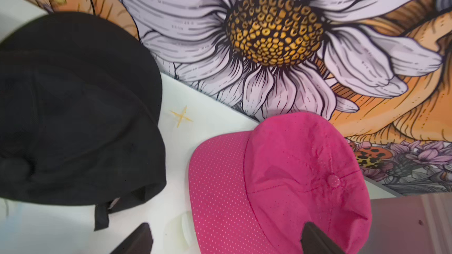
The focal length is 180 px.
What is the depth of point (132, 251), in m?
0.07
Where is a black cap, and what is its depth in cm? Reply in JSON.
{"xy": [73, 148], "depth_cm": 13.6}
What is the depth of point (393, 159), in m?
0.32
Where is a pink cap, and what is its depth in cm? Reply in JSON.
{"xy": [275, 177], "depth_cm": 22.9}
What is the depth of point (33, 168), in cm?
12.7
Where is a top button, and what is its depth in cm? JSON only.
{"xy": [333, 179], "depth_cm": 22.3}
